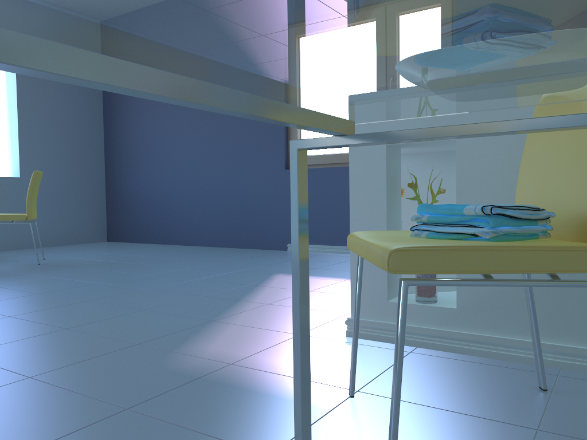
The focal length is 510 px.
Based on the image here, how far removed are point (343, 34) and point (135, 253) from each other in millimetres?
4352

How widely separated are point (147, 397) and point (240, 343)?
1.54 feet

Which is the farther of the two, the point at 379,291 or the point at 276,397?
the point at 379,291

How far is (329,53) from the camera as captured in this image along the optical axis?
0.42 metres

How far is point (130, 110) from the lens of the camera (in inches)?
217

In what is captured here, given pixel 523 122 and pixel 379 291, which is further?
pixel 379 291

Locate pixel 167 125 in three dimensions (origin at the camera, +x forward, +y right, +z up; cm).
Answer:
(522, -129, 97)

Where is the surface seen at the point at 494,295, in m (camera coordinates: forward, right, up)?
(1.43, 0.56, -0.21)

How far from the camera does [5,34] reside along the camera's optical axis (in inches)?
13.8

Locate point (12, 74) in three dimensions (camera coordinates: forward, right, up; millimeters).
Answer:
(4979, -2749, 1423)

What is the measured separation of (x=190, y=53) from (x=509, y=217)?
0.67 meters

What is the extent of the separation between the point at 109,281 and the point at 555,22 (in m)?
2.89

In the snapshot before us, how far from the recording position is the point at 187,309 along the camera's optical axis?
2133mm

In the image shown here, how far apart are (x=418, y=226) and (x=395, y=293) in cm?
71

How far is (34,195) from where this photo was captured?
3.80 metres

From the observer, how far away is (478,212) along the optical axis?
0.86 metres

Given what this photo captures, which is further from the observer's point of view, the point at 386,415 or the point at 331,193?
the point at 331,193

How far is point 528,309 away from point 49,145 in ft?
17.0

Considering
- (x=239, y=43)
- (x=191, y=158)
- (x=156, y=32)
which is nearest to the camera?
(x=156, y=32)

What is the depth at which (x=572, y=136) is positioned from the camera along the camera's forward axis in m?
1.00

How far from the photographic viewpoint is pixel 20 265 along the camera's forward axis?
373 centimetres

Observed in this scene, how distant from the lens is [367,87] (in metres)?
0.56

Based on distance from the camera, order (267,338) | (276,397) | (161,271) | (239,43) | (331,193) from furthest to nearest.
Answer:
(331,193) > (161,271) > (267,338) > (276,397) > (239,43)
